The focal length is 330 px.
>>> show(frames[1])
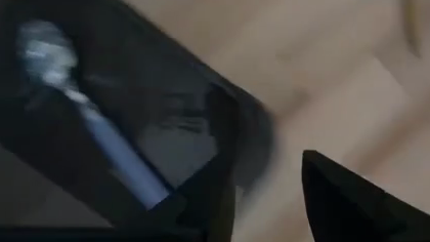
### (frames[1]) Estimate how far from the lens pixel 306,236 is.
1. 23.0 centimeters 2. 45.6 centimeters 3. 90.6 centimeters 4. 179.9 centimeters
1. 23.0 centimeters

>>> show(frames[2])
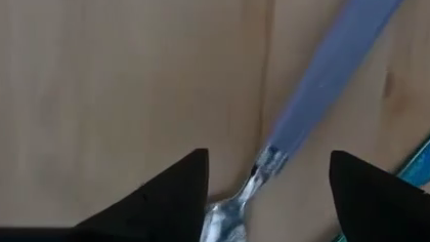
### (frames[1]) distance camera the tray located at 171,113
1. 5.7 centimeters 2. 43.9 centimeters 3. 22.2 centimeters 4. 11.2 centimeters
3. 22.2 centimeters

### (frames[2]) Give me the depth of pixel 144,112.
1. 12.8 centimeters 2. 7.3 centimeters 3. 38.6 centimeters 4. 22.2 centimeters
1. 12.8 centimeters

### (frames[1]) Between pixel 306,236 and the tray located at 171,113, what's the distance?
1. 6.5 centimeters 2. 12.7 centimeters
2. 12.7 centimeters

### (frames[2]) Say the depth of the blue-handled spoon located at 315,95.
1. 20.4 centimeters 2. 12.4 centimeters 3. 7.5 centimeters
2. 12.4 centimeters

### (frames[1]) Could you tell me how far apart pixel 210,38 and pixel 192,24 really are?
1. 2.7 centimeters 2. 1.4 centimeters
2. 1.4 centimeters

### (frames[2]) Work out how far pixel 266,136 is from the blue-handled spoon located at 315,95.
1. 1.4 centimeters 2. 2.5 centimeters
2. 2.5 centimeters

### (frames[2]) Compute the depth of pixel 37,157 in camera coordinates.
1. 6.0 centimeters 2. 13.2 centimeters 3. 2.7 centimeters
2. 13.2 centimeters

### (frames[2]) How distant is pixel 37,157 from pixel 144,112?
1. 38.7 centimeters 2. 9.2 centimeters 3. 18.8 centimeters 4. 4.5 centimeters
4. 4.5 centimeters

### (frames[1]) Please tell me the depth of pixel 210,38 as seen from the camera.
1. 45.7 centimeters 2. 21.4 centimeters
2. 21.4 centimeters

